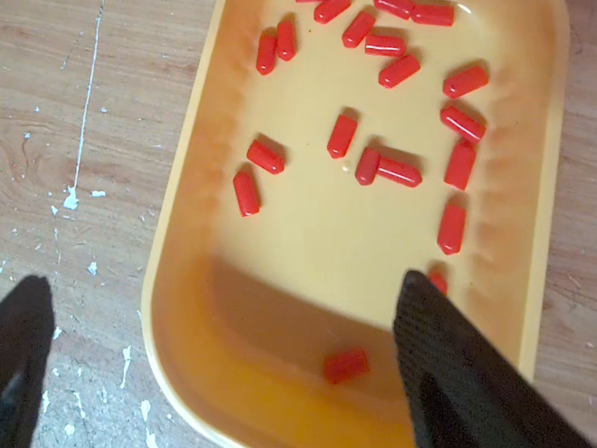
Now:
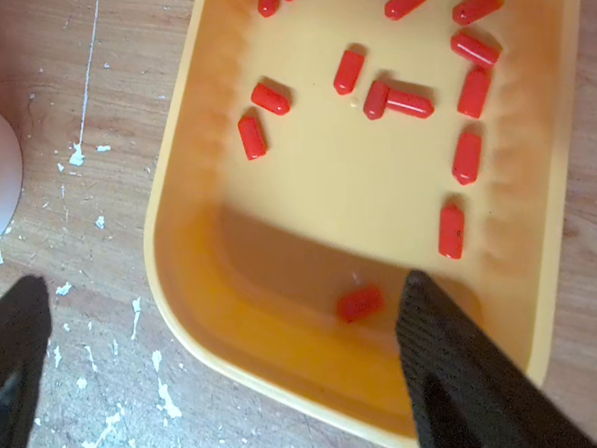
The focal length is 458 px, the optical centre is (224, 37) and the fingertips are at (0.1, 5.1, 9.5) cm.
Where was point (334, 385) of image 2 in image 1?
out of view
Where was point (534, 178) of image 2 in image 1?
[515, 251]
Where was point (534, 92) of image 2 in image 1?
[517, 170]
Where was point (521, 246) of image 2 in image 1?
[500, 318]
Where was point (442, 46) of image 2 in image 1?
[431, 117]
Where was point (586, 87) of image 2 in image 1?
[565, 165]
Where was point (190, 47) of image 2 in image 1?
[196, 101]
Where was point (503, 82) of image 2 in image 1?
[488, 157]
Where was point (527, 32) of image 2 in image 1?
[512, 111]
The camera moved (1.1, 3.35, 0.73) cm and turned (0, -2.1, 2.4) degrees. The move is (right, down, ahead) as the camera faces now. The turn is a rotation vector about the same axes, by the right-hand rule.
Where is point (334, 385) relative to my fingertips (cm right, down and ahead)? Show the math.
Same point in image 1: out of view, so can't triangulate
Estimated depth ~ 20.4 cm
Right of the camera ~ 4.9 cm
Down from the camera ~ 14.5 cm
Offset = (right, down, depth) - fingertips = (4.9, 14.5, 20.4) - (0.1, 5.1, 9.5) = (4.8, 9.4, 10.9) cm
Would the fingertips close on that exact spot? no
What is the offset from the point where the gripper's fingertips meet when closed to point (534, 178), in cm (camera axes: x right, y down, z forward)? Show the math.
Same point in image 1: (515, 251)
Lens distortion: small, but non-square pixels can throw off triangulation
Estimated depth ~ 19.5 cm
Right of the camera ~ 13.2 cm
Down from the camera ~ 5.6 cm
Offset = (right, down, depth) - fingertips = (13.2, 5.6, 19.5) - (0.1, 5.1, 9.5) = (13.1, 0.5, 10.0) cm
Would the fingertips close on that exact spot? no
